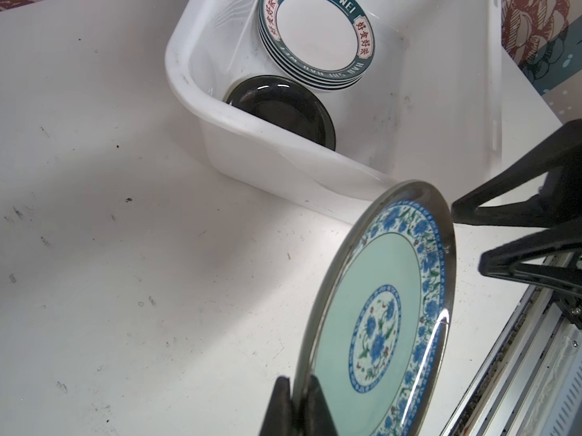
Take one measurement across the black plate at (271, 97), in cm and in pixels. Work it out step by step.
Real span ≈ 13.1 cm
Edges: (240, 83), (332, 124)
Span in pixels = √((332 - 240)² + (124 - 83)²) = 101 px
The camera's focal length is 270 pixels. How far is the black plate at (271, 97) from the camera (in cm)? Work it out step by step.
Depth = focal length · real span / span in pixels = 270 · 13.1 / 101 = 35.0 cm
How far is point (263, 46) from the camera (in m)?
0.394
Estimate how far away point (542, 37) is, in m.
0.587
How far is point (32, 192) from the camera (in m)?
0.279
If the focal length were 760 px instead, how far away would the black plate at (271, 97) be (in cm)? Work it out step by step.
Depth = focal length · real span / span in pixels = 760 · 13.1 / 101 = 98.6 cm
